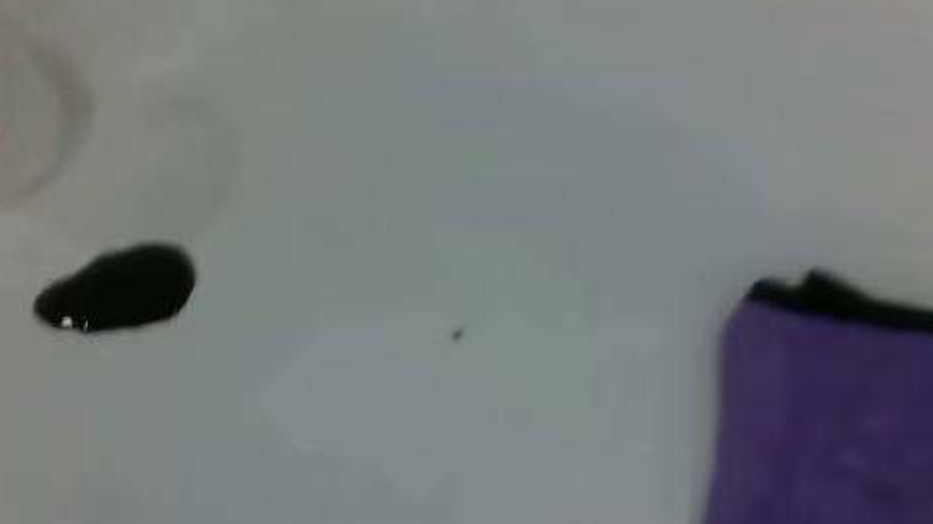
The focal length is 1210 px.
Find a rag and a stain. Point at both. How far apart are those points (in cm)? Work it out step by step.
Rag: pixel (866, 485), depth ≈ 44.2 cm
Stain: pixel (114, 289), depth ≈ 53.0 cm
Difference across the image ≈ 30.5 cm
Depth difference = 53.0 - 44.2 = 8.8 cm
Total distance = √(difference across the image² + depth difference²) = √(30.5² + 8.8²) = 31.7 cm
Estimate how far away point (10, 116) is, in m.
0.51
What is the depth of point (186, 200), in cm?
54.0
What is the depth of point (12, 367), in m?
0.53
